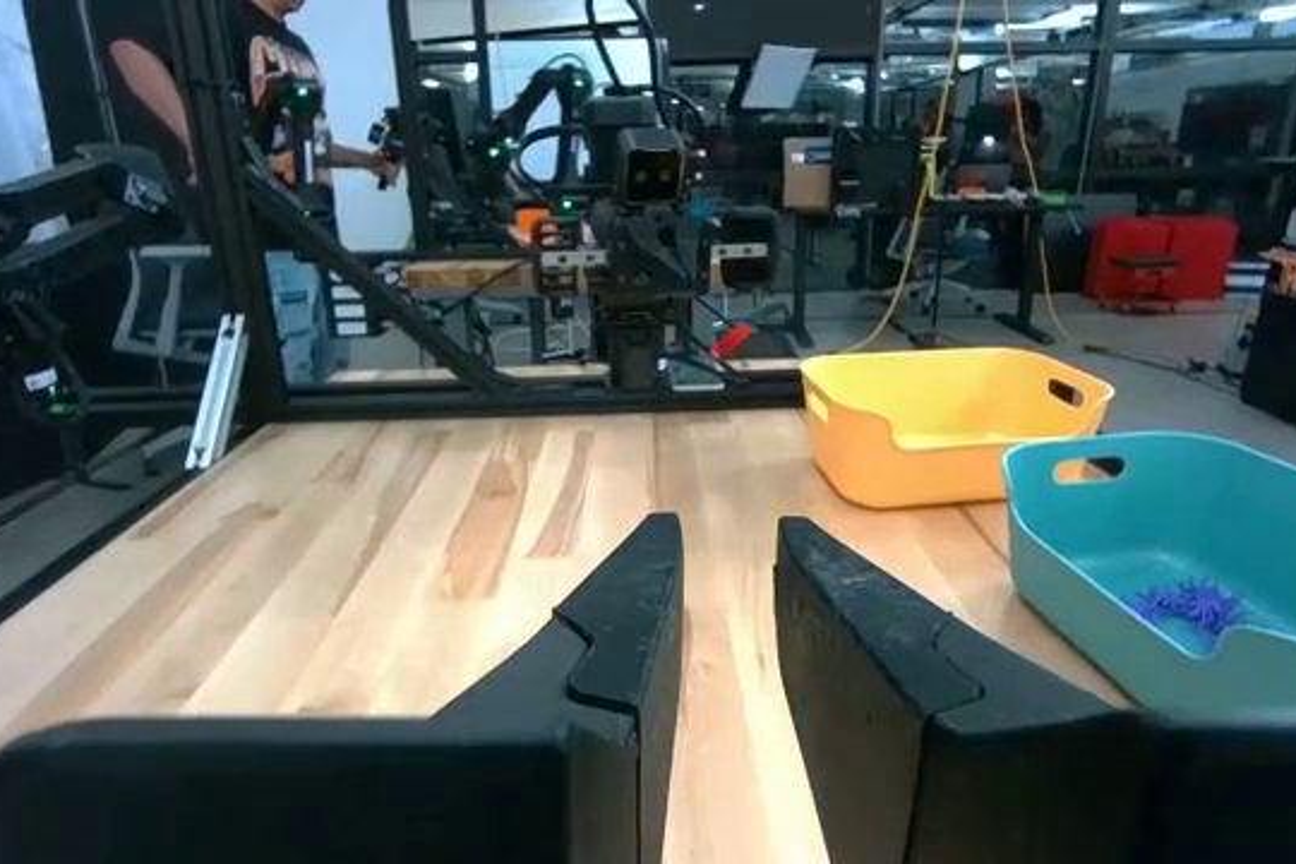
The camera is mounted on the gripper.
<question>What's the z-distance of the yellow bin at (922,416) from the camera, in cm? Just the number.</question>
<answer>65.5</answer>
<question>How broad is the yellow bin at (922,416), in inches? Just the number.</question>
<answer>8.1</answer>
